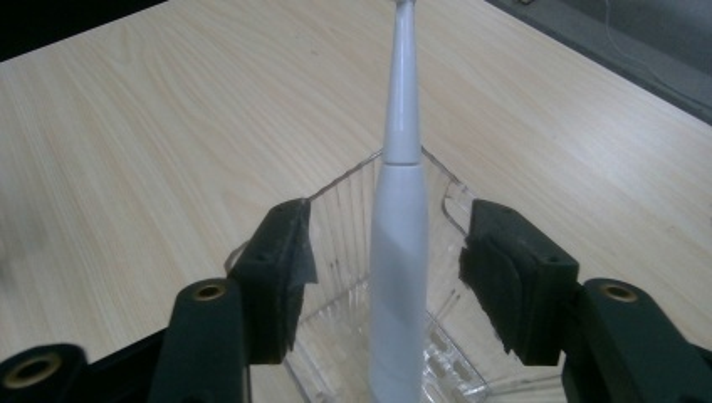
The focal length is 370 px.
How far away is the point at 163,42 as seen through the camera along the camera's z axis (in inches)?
14.82

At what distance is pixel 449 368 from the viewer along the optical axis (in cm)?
21.0

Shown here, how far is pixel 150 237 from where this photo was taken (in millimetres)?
258

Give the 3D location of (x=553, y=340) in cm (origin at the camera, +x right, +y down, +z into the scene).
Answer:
(4.1, 2.8, 7.4)

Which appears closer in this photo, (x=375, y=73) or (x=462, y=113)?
(x=462, y=113)

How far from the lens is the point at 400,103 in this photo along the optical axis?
0.410ft

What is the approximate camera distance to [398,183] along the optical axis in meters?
0.136

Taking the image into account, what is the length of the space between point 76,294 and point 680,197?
1.412ft

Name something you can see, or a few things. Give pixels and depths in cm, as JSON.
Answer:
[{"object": "white electric toothbrush", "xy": [400, 252], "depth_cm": 13.3}]

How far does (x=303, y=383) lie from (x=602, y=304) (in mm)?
183

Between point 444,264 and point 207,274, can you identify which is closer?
point 444,264

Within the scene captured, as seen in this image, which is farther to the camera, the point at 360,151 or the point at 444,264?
the point at 360,151

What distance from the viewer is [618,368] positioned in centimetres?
5.3

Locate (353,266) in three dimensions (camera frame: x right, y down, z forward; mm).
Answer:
(-1, 37, 210)

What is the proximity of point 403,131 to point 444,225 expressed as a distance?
0.168 feet

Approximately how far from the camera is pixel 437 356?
8.39 inches

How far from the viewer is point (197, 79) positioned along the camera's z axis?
34.5cm

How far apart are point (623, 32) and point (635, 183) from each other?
5.358 feet
